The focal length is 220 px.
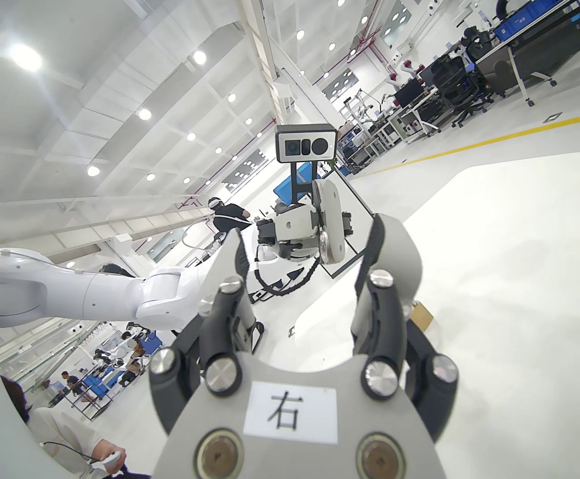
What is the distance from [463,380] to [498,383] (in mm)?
30

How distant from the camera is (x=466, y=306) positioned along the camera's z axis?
0.252m

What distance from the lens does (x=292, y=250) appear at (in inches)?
7.73

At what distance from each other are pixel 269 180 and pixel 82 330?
5.032 metres

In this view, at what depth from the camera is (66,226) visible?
404.9cm

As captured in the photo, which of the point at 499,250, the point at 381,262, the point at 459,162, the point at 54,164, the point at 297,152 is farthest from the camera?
the point at 54,164

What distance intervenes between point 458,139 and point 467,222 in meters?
3.662

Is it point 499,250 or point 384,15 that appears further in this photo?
point 384,15

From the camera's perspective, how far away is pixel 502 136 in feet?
6.939

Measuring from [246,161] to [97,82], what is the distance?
12.209 ft

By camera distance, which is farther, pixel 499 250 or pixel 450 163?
pixel 450 163

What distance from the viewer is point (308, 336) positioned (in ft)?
1.521

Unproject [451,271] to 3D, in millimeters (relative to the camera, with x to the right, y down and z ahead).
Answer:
(239, 65, 313)

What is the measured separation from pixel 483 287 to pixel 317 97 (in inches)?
202.49

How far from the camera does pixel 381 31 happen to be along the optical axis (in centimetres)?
511.7

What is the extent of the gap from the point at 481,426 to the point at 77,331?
5.828 metres

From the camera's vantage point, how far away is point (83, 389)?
369.5cm

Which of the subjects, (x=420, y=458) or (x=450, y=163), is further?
(x=450, y=163)

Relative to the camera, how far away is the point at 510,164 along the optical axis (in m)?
0.396

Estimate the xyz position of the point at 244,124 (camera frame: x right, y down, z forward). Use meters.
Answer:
(-1.210, -2.799, 5.826)

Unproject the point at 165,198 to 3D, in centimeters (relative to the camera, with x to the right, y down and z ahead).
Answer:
(-343.7, -79.9, 592.7)

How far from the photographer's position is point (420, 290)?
33.0 centimetres

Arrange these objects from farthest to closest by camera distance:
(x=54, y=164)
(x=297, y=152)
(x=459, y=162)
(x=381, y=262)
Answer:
1. (x=54, y=164)
2. (x=459, y=162)
3. (x=297, y=152)
4. (x=381, y=262)
